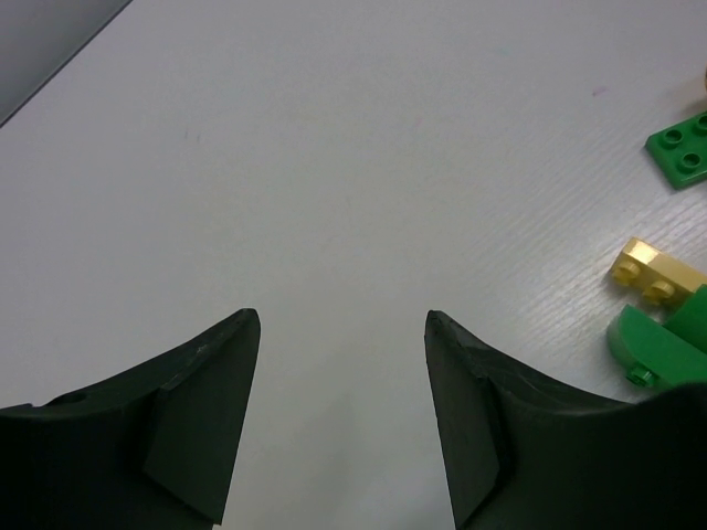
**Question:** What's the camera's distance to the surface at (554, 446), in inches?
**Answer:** around 2.1 inches

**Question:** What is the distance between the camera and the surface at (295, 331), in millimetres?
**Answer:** around 282 millimetres

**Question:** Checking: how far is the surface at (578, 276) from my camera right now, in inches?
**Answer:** around 9.1 inches

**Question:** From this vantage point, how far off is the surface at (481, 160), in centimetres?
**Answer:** around 26.9 centimetres

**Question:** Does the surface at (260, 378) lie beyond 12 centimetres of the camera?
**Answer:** yes

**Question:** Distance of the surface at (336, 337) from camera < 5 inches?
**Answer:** no

